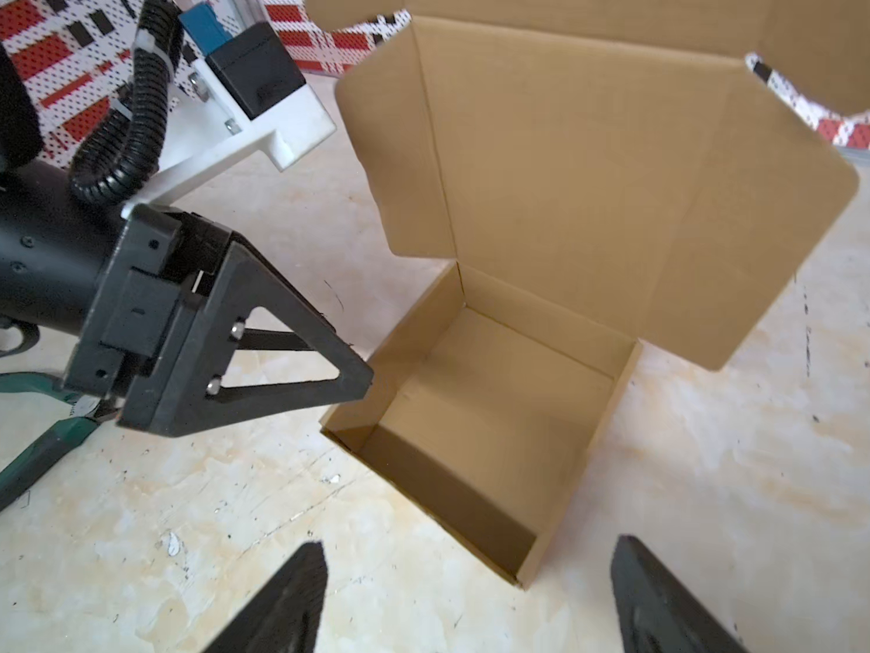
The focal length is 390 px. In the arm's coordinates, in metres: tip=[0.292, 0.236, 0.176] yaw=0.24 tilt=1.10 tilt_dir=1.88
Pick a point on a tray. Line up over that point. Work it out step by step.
Tray: pixel (497, 418)
Where the gripper would land: (498, 611)
Gap right in the picture ≈ 0.007 m
Gap up in the picture ≈ 0.114 m
Picture right, in the arm's axes = (cos(yaw), sin(yaw)) = (cos(0.24), sin(0.24)) = (0.971, 0.238)
Picture up, in the arm's axes = (-sin(yaw), cos(yaw)) = (-0.238, 0.971)
Move = gap right × picture right + gap up × picture up = 0.007 × (0.971, 0.238) + 0.114 × (-0.238, 0.971) = (-0.020, 0.112) m
Target = tip + move = (0.292, 0.236) + (-0.020, 0.112) = (0.272, 0.348) m
Length of the move = √((-0.020)² + 0.112²) = 0.114 m
Already lined up (within 0.02 m)? 0.114 ≥ 0.02, so no
